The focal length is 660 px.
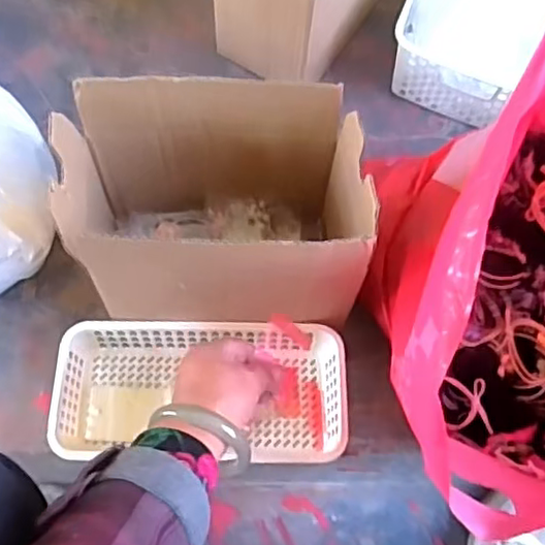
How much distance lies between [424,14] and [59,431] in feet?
1.956

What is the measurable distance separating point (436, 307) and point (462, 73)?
1.238 feet

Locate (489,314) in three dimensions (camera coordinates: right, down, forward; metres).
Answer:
(0.193, 0.037, 0.595)

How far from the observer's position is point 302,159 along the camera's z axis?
617mm

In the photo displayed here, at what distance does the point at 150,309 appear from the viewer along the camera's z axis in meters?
0.586

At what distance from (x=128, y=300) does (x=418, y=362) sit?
0.257m

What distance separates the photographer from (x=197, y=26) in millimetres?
839

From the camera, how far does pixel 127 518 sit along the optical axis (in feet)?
1.199

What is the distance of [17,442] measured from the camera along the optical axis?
0.632 meters

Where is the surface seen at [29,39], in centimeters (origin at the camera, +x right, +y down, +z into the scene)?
(-31.0, -29.7, 82.4)

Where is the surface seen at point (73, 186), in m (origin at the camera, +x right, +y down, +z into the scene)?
(-0.162, -0.070, 0.527)

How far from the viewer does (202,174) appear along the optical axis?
0.651 meters

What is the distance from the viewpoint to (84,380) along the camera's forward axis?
2.086 feet

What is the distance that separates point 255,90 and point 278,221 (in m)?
0.164

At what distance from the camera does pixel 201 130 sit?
1.908 ft

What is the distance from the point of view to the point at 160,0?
0.861 m

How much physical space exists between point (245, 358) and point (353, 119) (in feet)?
0.689
